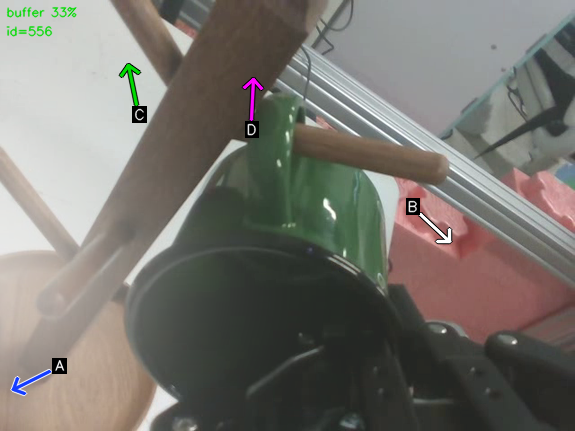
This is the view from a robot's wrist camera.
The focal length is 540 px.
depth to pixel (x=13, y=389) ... 33.7 centimetres
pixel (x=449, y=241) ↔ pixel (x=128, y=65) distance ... 77.3 centimetres
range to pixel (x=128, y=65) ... 56.9 centimetres
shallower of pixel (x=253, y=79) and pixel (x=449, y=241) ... pixel (x=253, y=79)
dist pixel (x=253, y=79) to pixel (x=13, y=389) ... 29.1 centimetres
